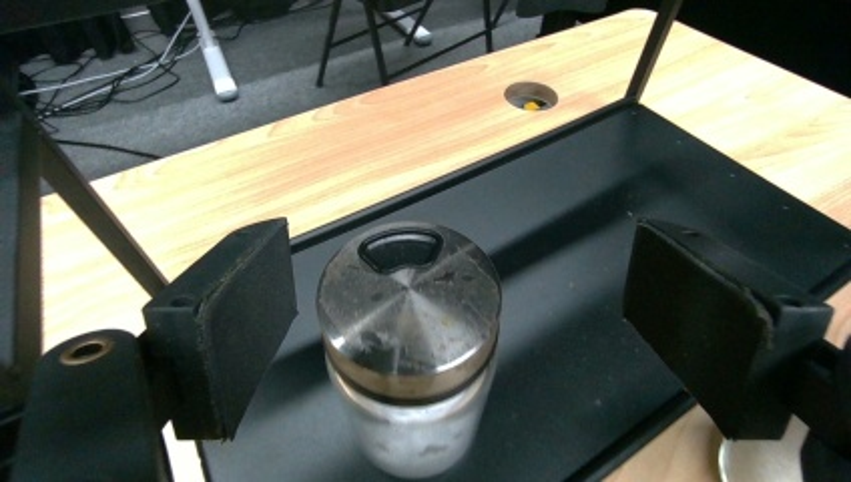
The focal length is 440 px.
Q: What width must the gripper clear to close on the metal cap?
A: 5.0 centimeters
